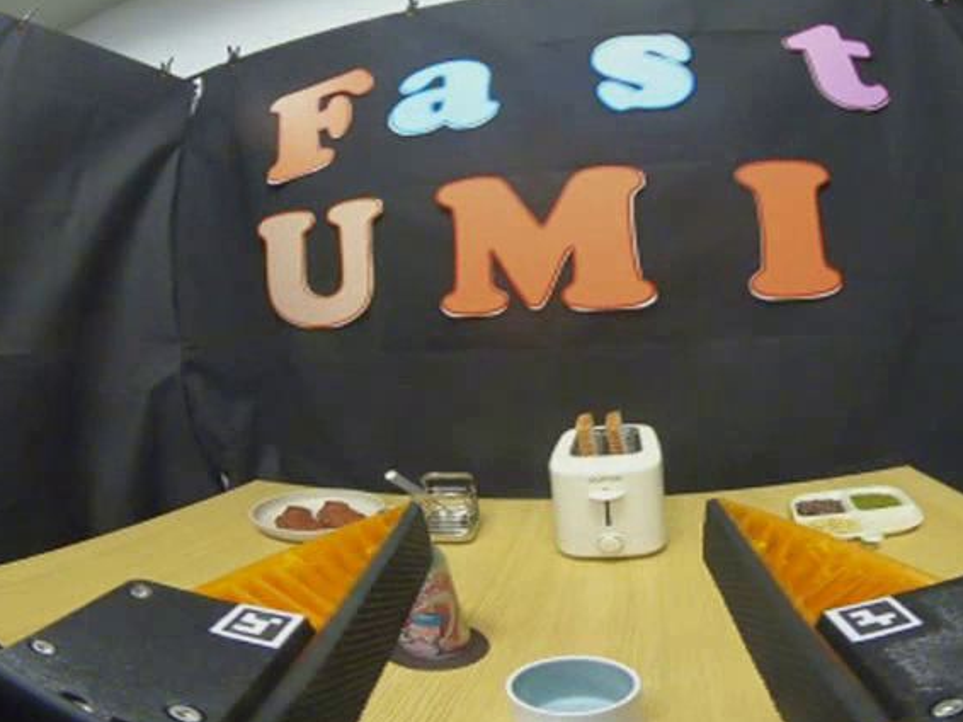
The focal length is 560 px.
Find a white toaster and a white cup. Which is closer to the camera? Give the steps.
White toaster: pixel (606, 487), depth ≈ 61.2 cm
White cup: pixel (575, 692), depth ≈ 33.1 cm
Comparison: 33.1 < 61.2
Answer: white cup
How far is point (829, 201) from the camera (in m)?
0.936
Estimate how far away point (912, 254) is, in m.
0.903
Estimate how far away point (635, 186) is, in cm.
100.0
